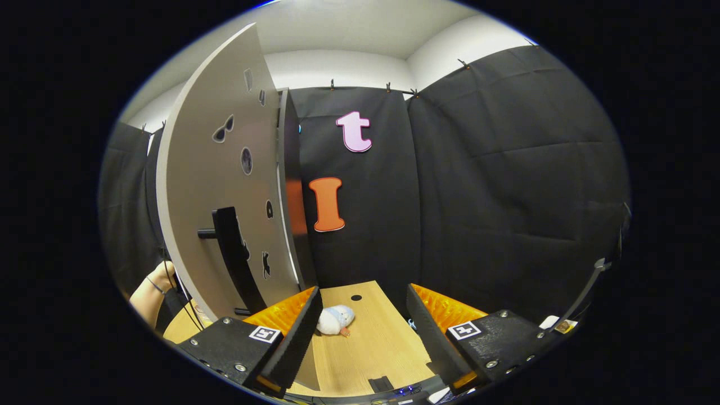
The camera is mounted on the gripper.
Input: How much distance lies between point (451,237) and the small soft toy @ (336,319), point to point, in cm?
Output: 71.0 cm
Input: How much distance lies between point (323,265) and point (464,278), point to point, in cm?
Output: 81.2 cm
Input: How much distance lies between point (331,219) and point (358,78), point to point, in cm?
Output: 116.6 cm
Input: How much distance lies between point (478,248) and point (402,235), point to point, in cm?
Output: 49.0 cm
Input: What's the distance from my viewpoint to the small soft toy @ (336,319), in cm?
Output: 55.2 cm
